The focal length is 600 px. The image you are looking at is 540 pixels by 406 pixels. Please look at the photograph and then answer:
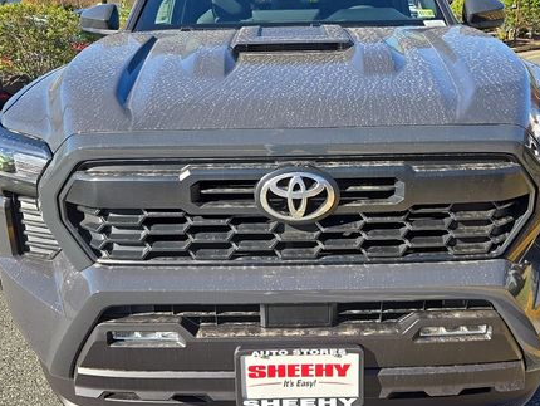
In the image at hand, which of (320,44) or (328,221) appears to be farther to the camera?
(320,44)

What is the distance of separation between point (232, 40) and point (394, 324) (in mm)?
1276

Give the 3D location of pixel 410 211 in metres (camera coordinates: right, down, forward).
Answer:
(0.39, 0.02, 1.66)

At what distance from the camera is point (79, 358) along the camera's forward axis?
5.71 feet

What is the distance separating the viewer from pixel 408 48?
7.34ft

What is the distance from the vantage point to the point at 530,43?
17596mm

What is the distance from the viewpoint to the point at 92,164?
5.42 feet

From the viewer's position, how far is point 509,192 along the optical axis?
1.63 metres

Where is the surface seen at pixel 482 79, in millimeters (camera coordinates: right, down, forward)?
(673, -389, 1864)

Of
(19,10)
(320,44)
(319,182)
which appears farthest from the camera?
(19,10)

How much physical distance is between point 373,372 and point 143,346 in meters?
0.65

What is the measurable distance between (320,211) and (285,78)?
0.52 metres

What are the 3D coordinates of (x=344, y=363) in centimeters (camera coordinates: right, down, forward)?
(21, 44, 166)

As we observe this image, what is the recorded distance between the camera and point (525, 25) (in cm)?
1828

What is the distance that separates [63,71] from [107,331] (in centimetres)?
105

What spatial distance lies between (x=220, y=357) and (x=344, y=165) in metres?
0.63

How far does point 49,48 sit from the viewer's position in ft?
23.7

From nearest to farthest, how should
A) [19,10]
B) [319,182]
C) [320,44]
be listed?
[319,182] < [320,44] < [19,10]

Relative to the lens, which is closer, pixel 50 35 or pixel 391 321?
pixel 391 321

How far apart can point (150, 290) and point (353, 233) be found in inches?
22.9

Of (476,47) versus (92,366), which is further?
(476,47)

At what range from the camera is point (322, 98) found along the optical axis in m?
1.76

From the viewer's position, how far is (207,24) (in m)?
2.94
